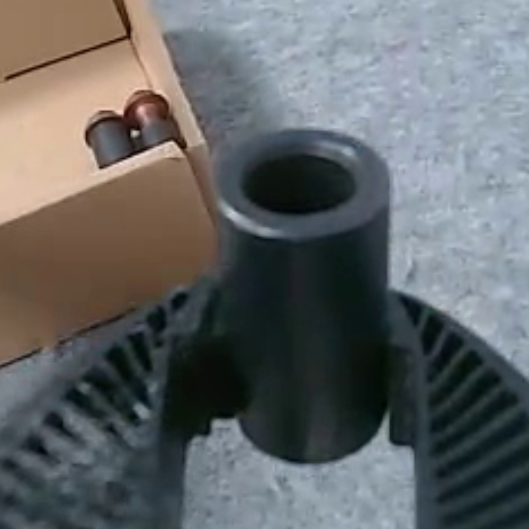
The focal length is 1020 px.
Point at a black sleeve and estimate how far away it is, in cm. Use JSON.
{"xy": [305, 280], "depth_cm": 11.3}
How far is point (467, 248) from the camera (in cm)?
38.3
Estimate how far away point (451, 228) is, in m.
0.391
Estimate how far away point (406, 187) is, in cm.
41.3
